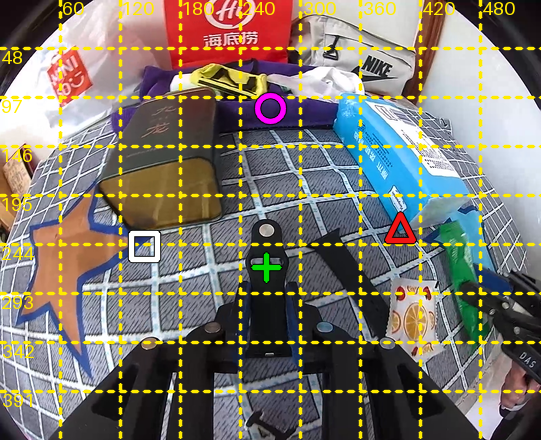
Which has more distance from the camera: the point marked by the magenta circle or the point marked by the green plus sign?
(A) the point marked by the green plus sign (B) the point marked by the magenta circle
B

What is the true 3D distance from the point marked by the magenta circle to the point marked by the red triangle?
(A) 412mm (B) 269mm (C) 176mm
C

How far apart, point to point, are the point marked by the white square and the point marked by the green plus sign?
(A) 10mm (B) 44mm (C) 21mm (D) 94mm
D

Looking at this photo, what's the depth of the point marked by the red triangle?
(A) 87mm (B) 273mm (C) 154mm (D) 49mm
C

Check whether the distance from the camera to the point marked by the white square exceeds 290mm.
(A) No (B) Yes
A

